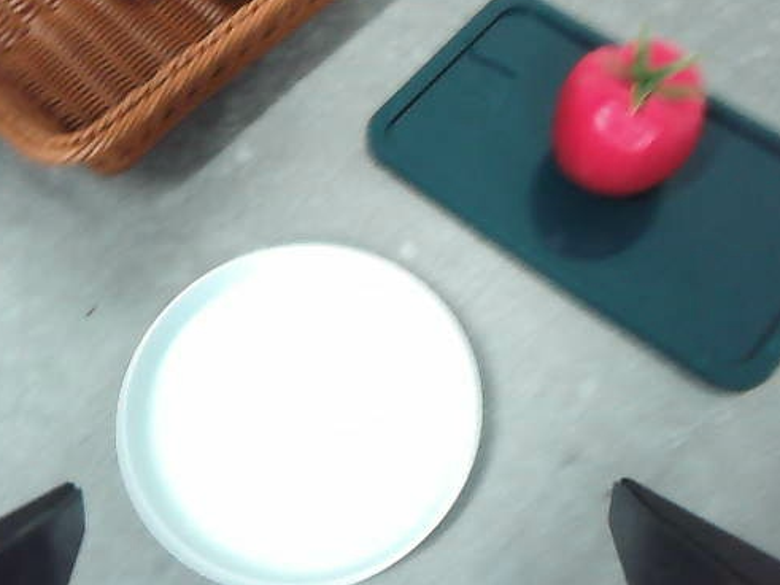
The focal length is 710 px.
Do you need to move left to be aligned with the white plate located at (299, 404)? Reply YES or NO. YES.
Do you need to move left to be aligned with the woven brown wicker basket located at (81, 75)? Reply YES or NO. YES.
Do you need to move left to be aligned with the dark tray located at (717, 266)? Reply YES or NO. NO.
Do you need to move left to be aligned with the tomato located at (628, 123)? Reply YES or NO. NO.
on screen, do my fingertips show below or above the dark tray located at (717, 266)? Below.
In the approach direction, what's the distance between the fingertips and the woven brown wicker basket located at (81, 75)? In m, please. 0.401 metres.
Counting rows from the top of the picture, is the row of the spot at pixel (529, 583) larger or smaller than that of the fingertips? Larger.
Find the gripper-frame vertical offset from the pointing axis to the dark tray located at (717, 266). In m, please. Down by 0.038 metres.
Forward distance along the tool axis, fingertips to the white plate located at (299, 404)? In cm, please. 24.1 centimetres.
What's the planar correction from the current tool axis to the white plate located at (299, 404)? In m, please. Left by 0.026 metres, down by 0.104 metres.
